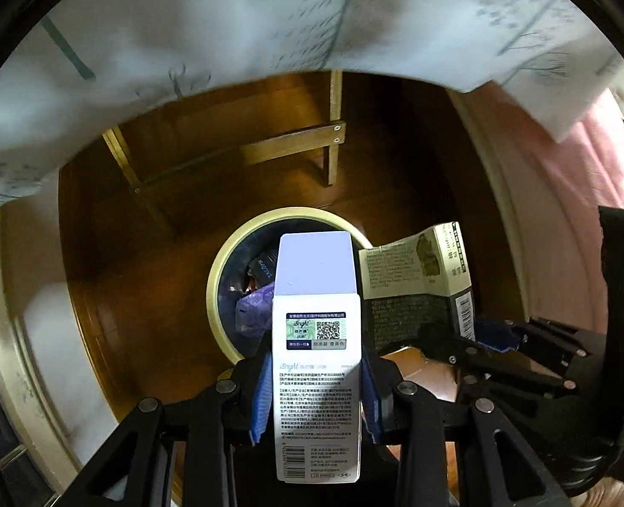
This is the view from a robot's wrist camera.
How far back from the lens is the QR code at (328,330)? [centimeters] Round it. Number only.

10

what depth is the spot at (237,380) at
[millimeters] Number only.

80

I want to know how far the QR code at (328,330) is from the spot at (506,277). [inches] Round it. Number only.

18

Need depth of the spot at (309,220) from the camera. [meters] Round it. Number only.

0.35

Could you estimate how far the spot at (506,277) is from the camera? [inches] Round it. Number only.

16

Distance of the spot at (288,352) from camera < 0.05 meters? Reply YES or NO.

NO

